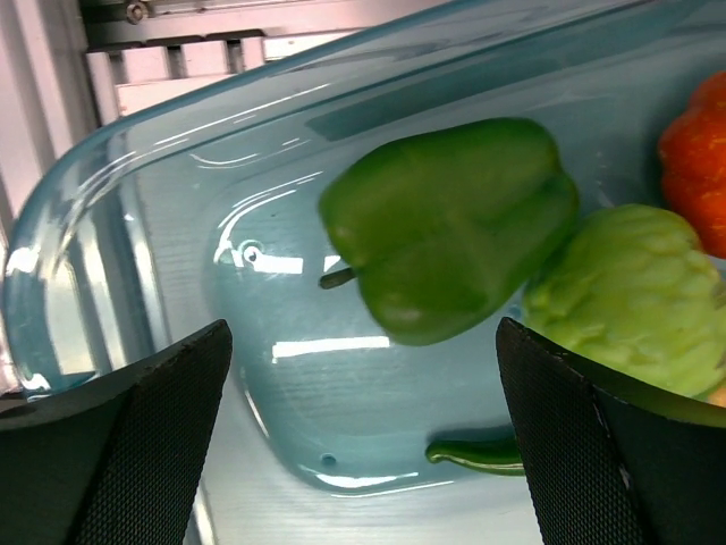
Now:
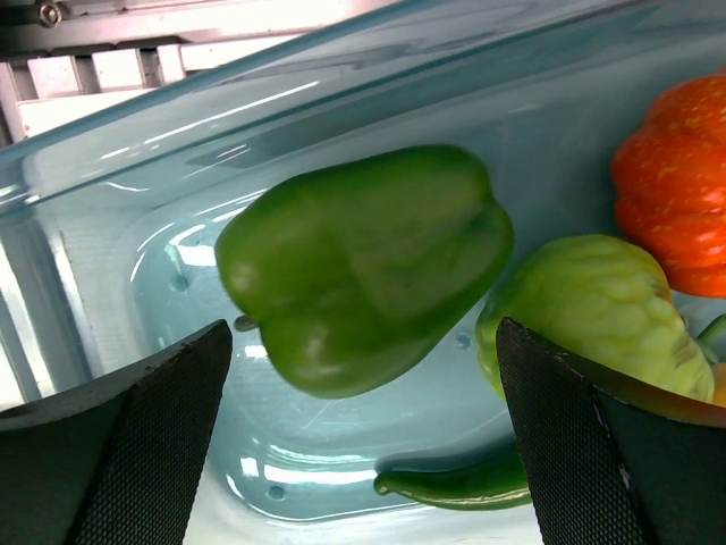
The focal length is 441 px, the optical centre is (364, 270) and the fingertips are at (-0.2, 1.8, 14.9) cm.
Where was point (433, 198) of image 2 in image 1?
[515, 160]
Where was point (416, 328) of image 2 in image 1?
[500, 276]
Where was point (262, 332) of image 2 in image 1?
[361, 279]
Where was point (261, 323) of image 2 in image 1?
[362, 268]
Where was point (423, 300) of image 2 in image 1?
[507, 250]
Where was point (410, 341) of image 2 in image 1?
[494, 287]
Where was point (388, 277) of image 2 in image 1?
[478, 228]
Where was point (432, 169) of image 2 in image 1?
[515, 135]
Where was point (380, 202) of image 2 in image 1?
[472, 162]
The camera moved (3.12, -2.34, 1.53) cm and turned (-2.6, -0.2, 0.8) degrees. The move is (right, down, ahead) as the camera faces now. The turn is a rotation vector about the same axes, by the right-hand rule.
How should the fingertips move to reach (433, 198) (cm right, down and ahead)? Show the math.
Same point in image 1: (515, 160)
Lens distortion: small
Corrected for the turn = (515, 160) rotated by (2.6, 0.2, -0.8) degrees = (517, 136)
Shift in x = 517 - 433 = 84 px
Pixels from centre = 517 - 364 = 153 px
Depth = (focal length · move right - pixels from centre · move ahead) / shift = (441 · 3.12 - 153 · 1.53) / 84 = (1375.92 - 234.09) / 84 = 1141.83 / 84 = 13.6 cm
Right of the camera = (x - centre x) · depth / focal length = (433 - 364) · 13.6 / 441 = 2.1 cm
Down from the camera = (y - centre y) · depth / focal length = (198 - 270) · 13.6 / 441 = -2.2 cm
From the fingertips = (right, down, depth) - fingertips = (2.1, -2.2, 13.6) - (-0.2, 1.8, 14.9) = (2.3, -4.0, -1.3) cm
Would closing now pinch that exact spot? no
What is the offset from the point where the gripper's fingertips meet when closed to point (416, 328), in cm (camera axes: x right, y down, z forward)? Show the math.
Same point in image 1: (500, 276)
Lens distortion: small
Corrected for the turn = (500, 276) rotated by (2.6, 0.2, -0.8) degrees = (502, 254)
Shift in x = 502 - 416 = 86 px
Pixels from centre = 502 - 364 = 138 px
Depth = (focal length · move right - pixels from centre · move ahead) / shift = (441 · 3.12 - 138 · 1.53) / 86 = (1375.92 - 211.14) / 86 = 1164.78 / 86 = 13.5 cm
Right of the camera = (x - centre x) · depth / focal length = (416 - 364) · 13.5 / 441 = 1.6 cm
Down from the camera = (y - centre y) · depth / focal length = (328 - 270) · 13.5 / 441 = 1.8 cm
From the fingertips = (right, down, depth) - fingertips = (1.6, 1.8, 13.5) - (-0.2, 1.8, 14.9) = (1.8, 0.0, -1.4) cm
Would closing now pinch that exact spot? yes
